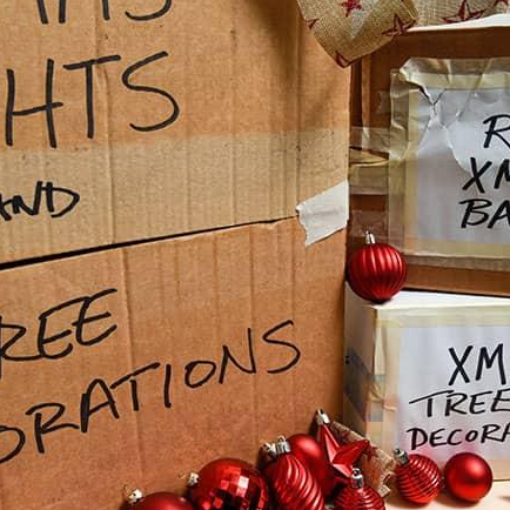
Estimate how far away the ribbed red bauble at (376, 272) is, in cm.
66.5
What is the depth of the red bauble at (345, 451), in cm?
67.3
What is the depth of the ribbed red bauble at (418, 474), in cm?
68.1
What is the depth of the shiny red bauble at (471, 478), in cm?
68.0
